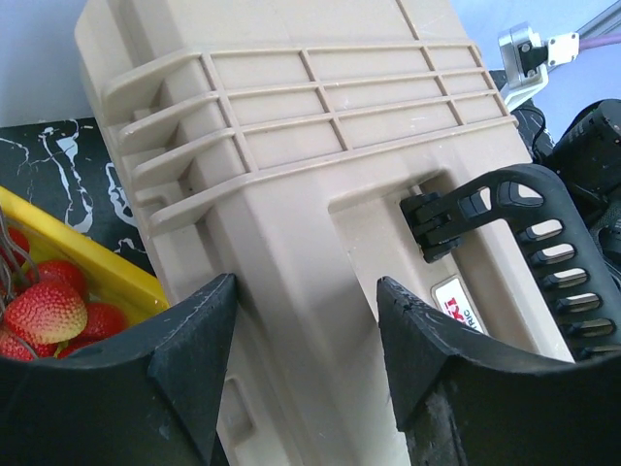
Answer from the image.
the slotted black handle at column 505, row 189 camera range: 151 millimetres
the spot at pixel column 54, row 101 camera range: 300 millimetres
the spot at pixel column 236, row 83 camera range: 145 millimetres
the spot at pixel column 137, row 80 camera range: 140 millimetres
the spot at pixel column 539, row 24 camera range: 555 millimetres
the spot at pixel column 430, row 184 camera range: 196 millimetres
